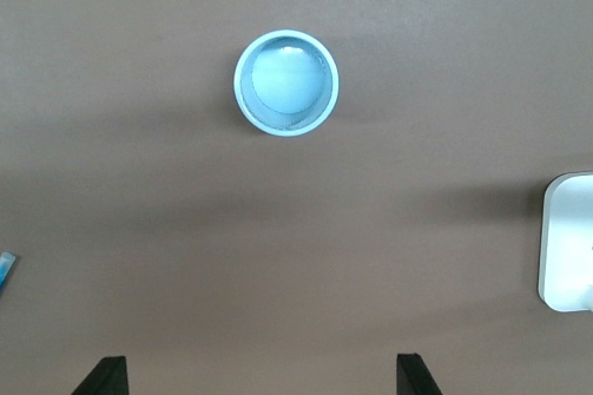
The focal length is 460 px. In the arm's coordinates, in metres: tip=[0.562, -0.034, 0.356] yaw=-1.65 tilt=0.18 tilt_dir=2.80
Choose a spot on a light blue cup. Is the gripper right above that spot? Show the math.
Light blue cup: at (285, 71)
Spot straight below the gripper: (294, 158)
Error right in the image: about -0.008 m
Error up in the image: about 0.095 m
Image right, in the arm's axes = (cos(yaw), sin(yaw)) = (cos(-1.65), sin(-1.65)) = (-0.079, -0.997)
Image up, in the arm's axes = (-sin(yaw), cos(yaw)) = (0.997, -0.079)
Move = error right * image right + error up * image up = -0.008 * (-0.079, -0.997) + 0.095 * (0.997, -0.079) = (0.095, 0.000) m
Goal = tip + move = (0.562, -0.034) + (0.095, 0.000) = (0.657, -0.034) m
Length of the move = sqrt(0.095^2 + 0.000^2) = 0.095 m
Lined up (within 0.02 m)? 0.095 >= 0.02, so no
